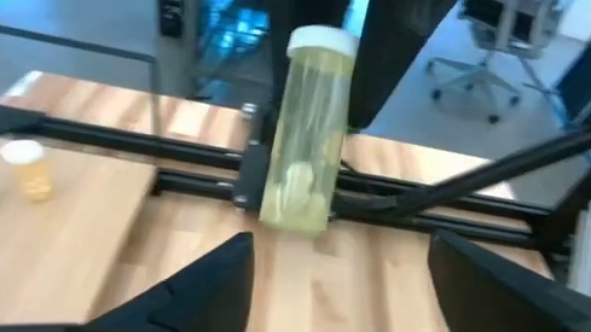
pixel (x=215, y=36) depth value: 2.18 m
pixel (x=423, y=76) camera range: 2.66 m
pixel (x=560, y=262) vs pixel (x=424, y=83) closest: pixel (x=560, y=262)
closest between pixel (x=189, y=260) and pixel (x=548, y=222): pixel (x=189, y=260)
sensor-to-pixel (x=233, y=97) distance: 1.95 m
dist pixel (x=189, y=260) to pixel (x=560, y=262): 0.48 m
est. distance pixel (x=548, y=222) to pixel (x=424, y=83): 2.24 m
